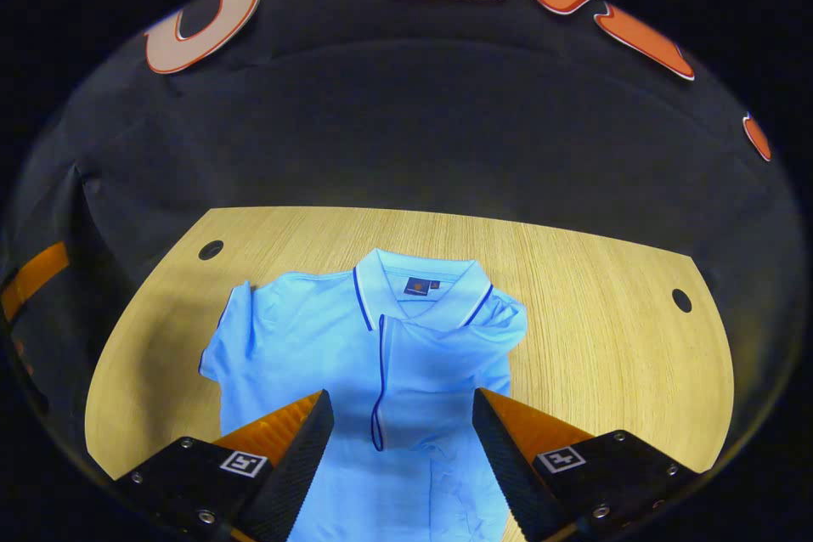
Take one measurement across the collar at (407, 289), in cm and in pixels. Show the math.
Physical span ≈ 16.7 cm
Edge pixels: (355, 289), (492, 289)
Apparent span = 492 - 355 = 137 px
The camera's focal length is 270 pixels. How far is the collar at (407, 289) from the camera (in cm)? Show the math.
Distance from the camera = focal length · physical span / apparent span = 270 · 16.7 / 137 = 32.9 cm
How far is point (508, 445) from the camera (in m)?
0.084
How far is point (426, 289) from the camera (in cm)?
33.1
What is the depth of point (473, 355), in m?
0.258
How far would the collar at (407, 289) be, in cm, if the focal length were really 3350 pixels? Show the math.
Distance from the camera = focal length · physical span / apparent span = 3350 · 16.7 / 137 = 408.4 cm
